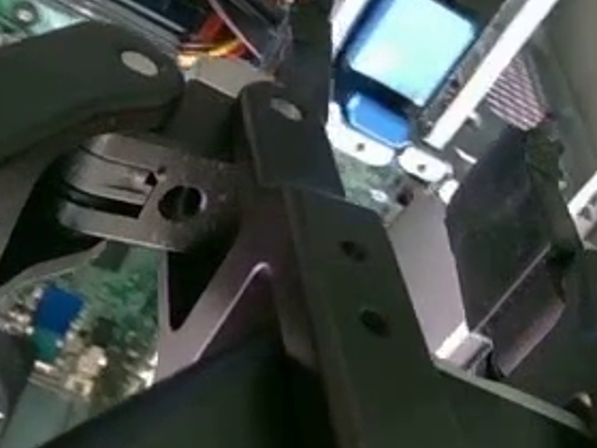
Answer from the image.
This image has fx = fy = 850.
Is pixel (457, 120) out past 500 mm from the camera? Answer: No
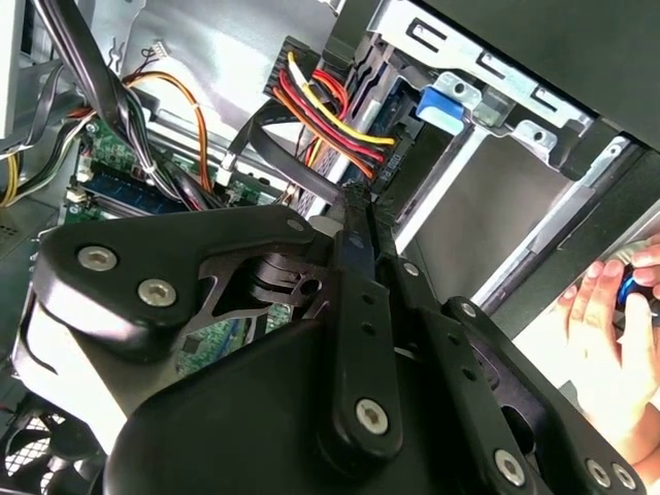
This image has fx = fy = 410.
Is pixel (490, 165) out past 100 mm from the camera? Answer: Yes
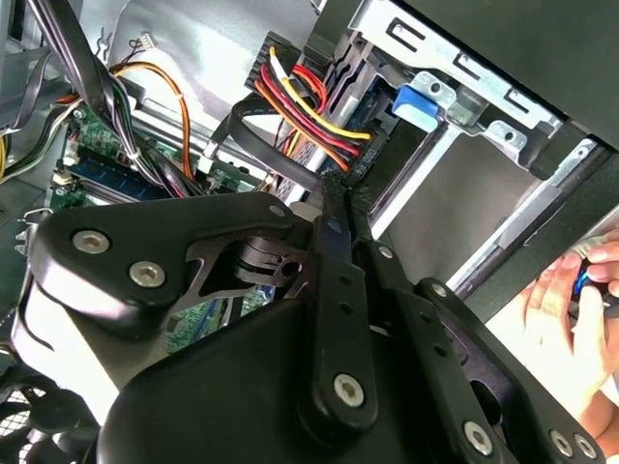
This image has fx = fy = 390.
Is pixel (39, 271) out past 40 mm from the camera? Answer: Yes
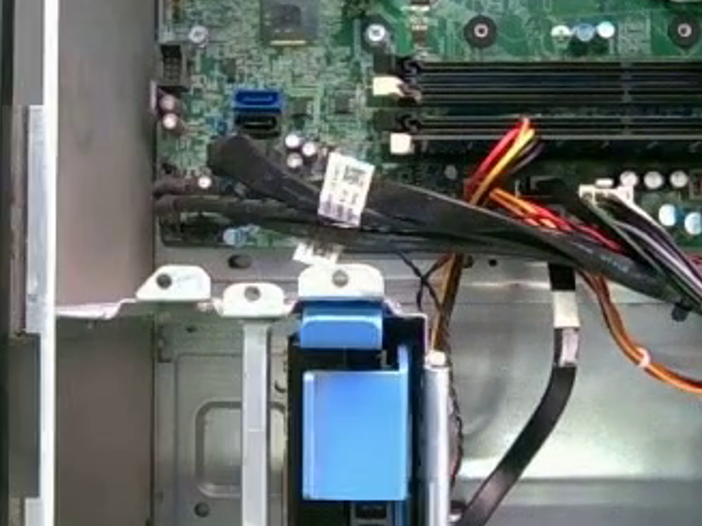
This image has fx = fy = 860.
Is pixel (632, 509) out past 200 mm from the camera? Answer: Yes
